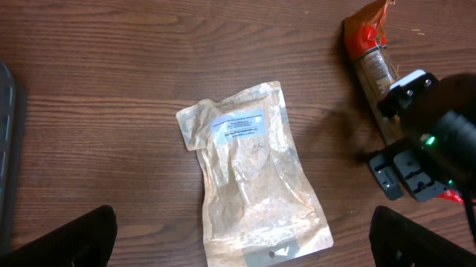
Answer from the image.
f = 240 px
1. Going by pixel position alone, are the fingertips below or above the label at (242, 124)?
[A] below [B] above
A
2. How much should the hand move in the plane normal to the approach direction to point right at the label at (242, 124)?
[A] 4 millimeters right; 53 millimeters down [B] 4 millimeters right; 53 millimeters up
A
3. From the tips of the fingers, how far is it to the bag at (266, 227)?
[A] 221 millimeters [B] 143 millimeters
A
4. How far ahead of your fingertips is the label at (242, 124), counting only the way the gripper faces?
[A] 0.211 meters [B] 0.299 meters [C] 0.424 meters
A
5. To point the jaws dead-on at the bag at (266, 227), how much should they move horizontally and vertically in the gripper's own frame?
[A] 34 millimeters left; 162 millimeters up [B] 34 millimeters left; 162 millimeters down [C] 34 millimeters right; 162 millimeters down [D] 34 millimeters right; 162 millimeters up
C
